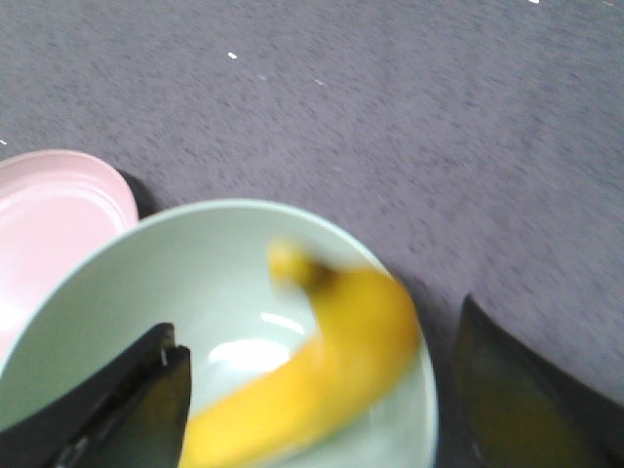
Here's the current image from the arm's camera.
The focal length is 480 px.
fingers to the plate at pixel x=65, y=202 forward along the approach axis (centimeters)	26.2
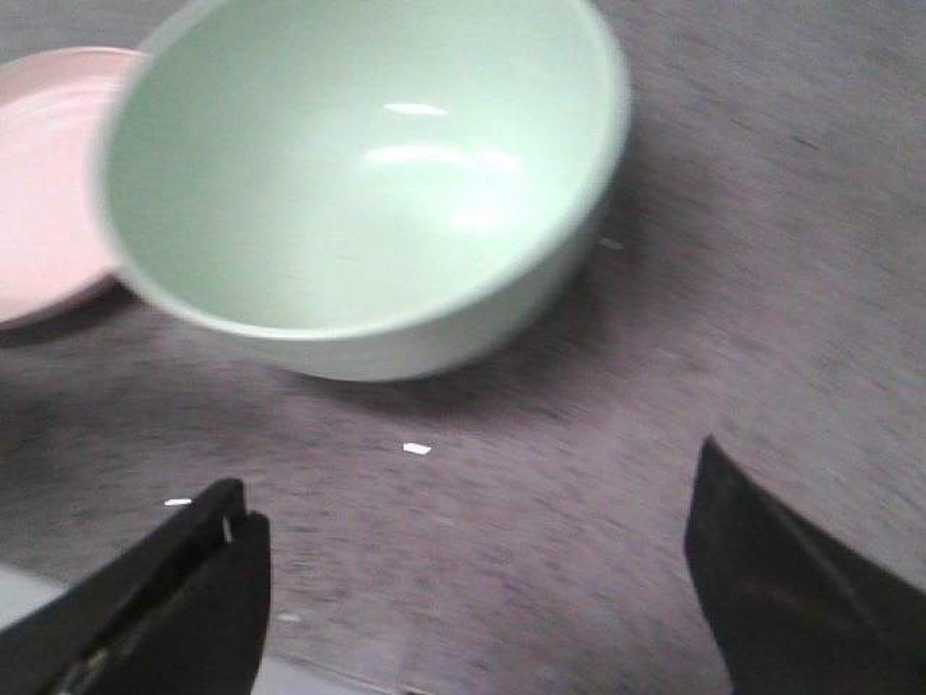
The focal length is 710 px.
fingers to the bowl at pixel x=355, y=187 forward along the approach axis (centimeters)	25.5
